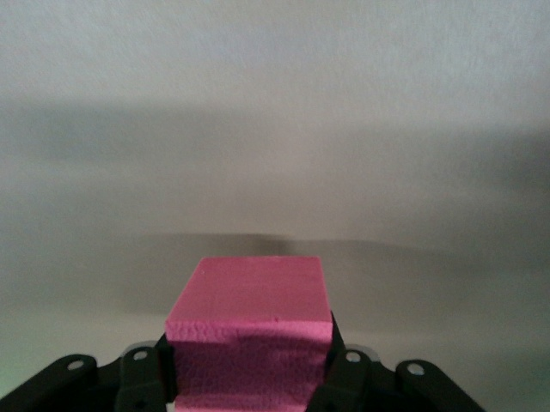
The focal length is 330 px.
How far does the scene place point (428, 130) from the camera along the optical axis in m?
0.181

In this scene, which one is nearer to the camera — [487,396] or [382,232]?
[382,232]

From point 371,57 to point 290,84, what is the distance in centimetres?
4.3

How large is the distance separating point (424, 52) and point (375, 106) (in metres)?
0.034

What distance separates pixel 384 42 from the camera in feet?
0.548

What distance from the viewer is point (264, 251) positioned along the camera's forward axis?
0.215m

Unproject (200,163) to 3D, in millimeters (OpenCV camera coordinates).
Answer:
(-45, -27, 196)

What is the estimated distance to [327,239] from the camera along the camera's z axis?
0.688 feet

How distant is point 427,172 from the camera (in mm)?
190

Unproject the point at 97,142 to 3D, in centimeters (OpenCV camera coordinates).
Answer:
(-10.7, -4.0, 19.6)

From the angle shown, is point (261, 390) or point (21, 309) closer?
point (261, 390)

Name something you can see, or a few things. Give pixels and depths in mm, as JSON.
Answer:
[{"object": "red block", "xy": [250, 330], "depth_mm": 116}]

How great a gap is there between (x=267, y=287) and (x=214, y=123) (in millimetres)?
100

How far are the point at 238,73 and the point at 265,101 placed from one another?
0.020 metres

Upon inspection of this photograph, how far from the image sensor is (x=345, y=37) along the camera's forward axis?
6.58 inches

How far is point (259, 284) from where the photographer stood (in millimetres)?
141

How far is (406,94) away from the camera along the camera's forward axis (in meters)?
0.175

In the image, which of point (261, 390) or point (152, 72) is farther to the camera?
point (152, 72)
